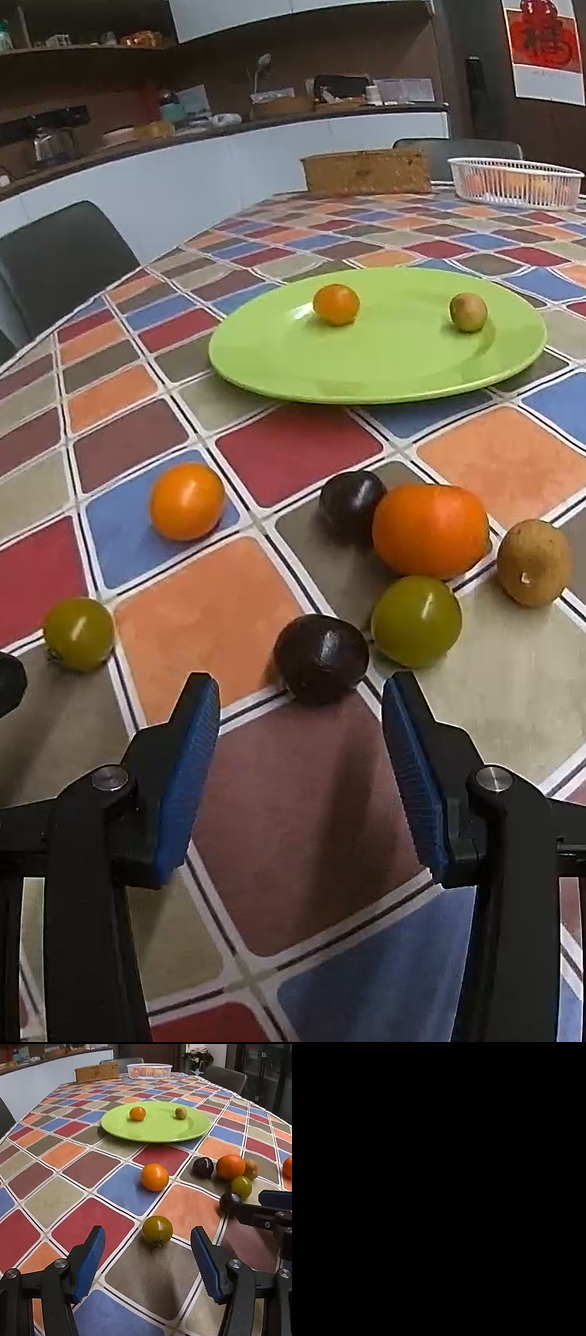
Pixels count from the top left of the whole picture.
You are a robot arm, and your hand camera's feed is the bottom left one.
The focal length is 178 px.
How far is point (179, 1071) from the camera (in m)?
2.069
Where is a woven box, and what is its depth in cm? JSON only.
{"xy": [96, 1073], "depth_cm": 82.5}
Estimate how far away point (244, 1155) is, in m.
0.272
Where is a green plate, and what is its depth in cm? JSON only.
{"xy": [155, 1132], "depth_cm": 31.5}
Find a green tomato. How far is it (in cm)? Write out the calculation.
Position in the image: (157, 1230)
Edge pixels: (141, 1230), (173, 1230)
Span in pixels = 173 - 141 = 32 px
Actual span ~ 2.7 cm
Depth = focal length * actual span / span in pixels = 178 * 2.7 / 32 = 15.0 cm
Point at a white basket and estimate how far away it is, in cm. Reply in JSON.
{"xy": [150, 1070], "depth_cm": 80.4}
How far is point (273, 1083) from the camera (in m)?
1.128
